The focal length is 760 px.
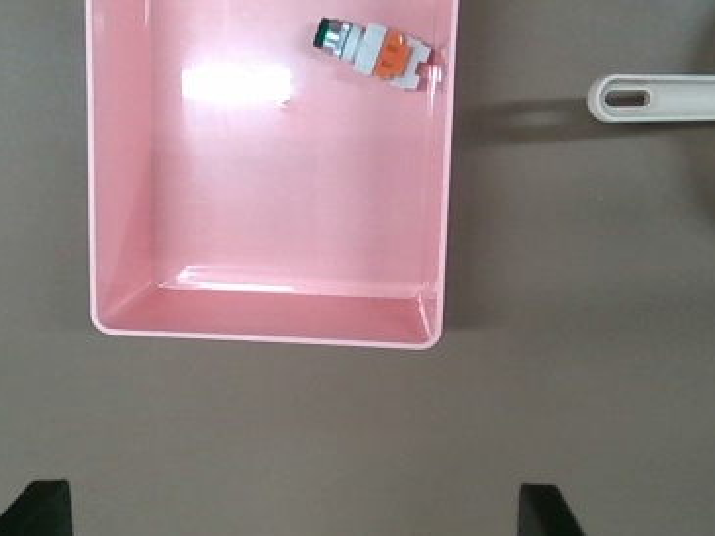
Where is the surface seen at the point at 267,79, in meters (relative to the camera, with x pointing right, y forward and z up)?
(-0.070, 0.587, 0.148)

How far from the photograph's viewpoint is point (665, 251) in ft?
1.969

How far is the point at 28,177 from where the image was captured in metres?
0.608

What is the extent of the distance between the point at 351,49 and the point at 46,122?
25.3cm

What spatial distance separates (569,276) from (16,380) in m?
0.466

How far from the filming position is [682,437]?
0.626 meters

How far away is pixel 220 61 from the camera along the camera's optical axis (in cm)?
58.6

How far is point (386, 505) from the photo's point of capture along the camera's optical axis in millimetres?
646

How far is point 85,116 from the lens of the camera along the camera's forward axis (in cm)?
59.8

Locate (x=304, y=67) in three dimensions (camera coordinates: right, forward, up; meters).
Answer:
(-0.041, 0.584, 0.156)

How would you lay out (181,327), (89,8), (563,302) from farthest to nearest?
(563,302), (181,327), (89,8)

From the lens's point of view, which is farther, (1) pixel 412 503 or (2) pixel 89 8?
(1) pixel 412 503

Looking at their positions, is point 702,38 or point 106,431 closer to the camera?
point 702,38

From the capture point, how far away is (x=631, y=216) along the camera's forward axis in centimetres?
59.6

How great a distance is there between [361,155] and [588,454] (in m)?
0.308

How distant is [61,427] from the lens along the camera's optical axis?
64.5 cm

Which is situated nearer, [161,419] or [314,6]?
[314,6]

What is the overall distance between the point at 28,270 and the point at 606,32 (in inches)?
19.61

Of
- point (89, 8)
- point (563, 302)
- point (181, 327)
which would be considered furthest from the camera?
point (563, 302)

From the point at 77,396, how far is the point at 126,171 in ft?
0.683

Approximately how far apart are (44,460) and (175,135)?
0.994 feet

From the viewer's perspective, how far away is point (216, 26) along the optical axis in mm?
581

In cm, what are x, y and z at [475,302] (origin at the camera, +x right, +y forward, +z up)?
(9.4, 61.2, -2.7)
